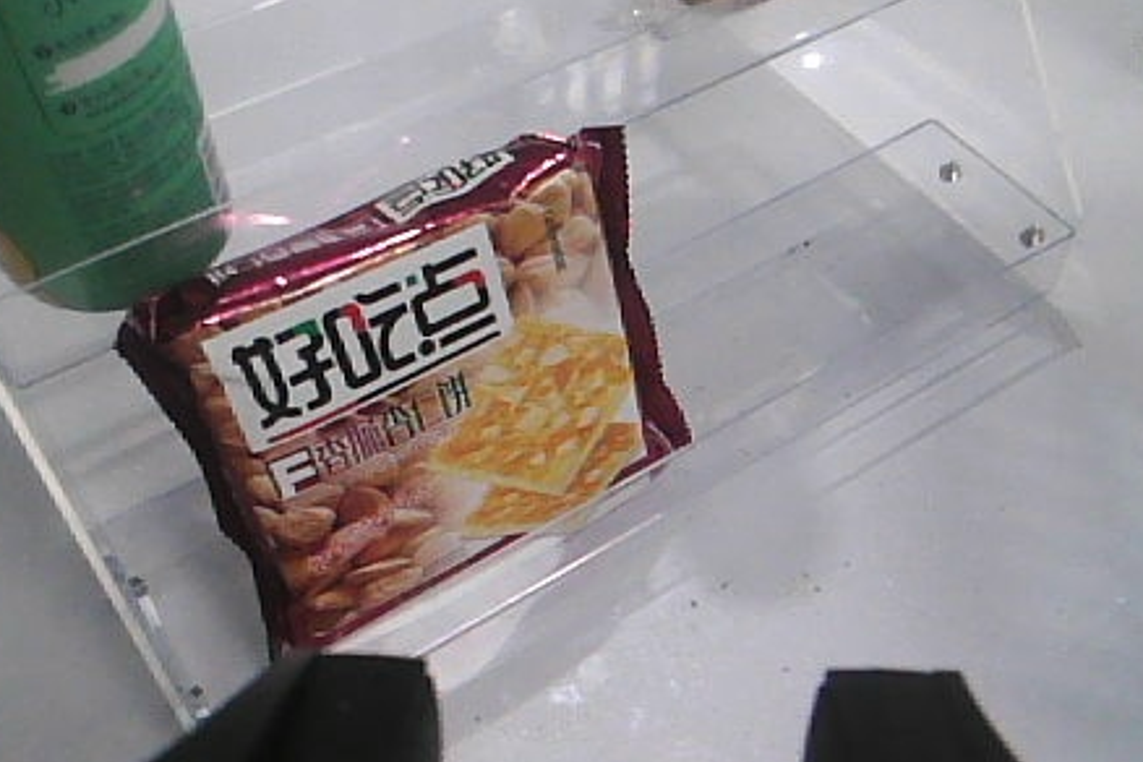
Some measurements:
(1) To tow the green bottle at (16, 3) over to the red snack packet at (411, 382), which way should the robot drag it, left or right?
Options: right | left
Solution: right
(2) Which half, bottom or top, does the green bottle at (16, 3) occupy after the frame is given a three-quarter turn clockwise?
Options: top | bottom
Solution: bottom
